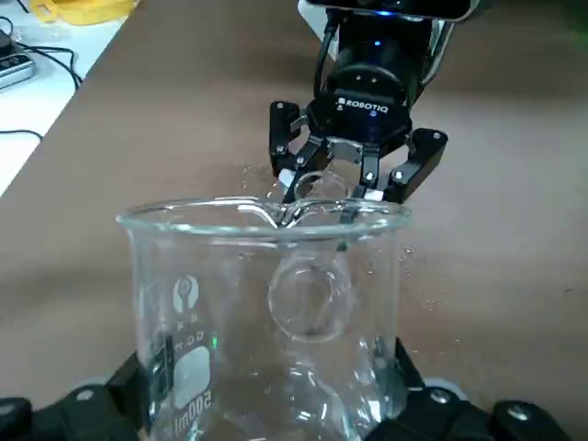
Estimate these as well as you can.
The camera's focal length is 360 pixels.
The surface at 180,173 sits 46 centimetres from the camera.
The photo places the surface at 380,90 at a depth of 26 centimetres.
The z-distance from the camera to the surface at 182,187 is 44 centimetres.
